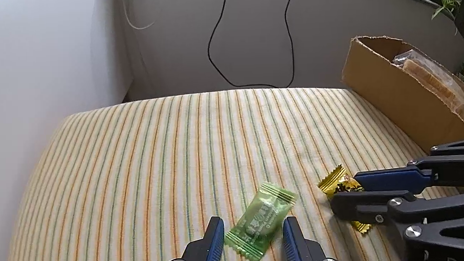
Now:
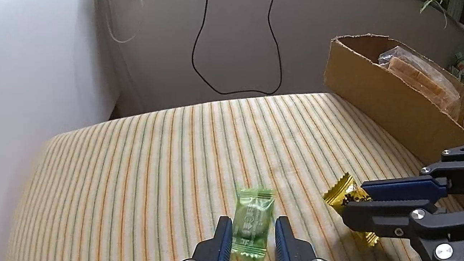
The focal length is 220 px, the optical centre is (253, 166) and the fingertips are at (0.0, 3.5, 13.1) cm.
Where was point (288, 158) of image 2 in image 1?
[313, 146]
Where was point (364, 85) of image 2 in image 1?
[381, 83]
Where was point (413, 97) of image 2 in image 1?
[426, 97]
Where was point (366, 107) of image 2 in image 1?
[382, 104]
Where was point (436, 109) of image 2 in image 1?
[448, 109]
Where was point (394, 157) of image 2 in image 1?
[407, 152]
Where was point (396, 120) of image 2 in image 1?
[410, 118]
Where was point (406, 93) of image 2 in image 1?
[420, 93]
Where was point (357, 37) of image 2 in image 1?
[374, 38]
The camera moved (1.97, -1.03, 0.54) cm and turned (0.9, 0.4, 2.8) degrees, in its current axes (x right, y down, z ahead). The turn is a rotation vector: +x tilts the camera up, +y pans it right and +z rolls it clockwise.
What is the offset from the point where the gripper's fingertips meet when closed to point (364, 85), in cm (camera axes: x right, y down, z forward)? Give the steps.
Match in image 1: (381, 83)
Lens distortion: too large to triangulate
Depth by eye ≈ 19.6 cm
Right of the camera ≈ 11.5 cm
Down from the camera ≈ -8.4 cm
From the fingertips = (right, down, depth) − fingertips = (11.5, -8.4, 19.6) − (0.0, 3.5, 13.1) = (11.5, -11.9, 6.5) cm
Would the fingertips close on that exact spot? no
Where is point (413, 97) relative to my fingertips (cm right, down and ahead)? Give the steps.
Match in image 1: (426, 97)
Lens distortion: too large to triangulate
Depth by eye ≈ 15.1 cm
Right of the camera ≈ 14.2 cm
Down from the camera ≈ -6.2 cm
From the fingertips = (right, down, depth) − fingertips = (14.2, -6.2, 15.1) − (0.0, 3.5, 13.1) = (14.2, -9.7, 2.0) cm
Would the fingertips close on that exact spot? no
